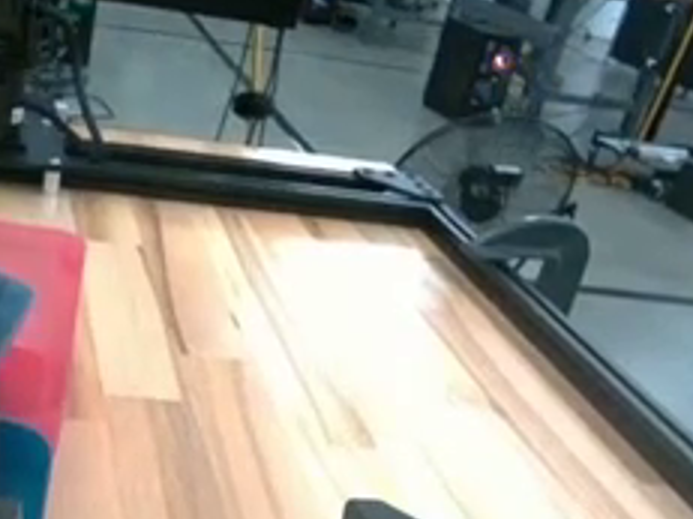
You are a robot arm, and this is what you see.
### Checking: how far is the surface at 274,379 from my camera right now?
It's about 0.556 m away.

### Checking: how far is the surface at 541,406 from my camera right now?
It's about 0.610 m away.

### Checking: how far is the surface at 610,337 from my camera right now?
It's about 3.310 m away.

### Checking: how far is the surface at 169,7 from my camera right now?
It's about 1.103 m away.

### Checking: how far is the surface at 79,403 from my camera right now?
It's about 0.476 m away.

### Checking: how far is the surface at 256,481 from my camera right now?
It's about 0.459 m away.

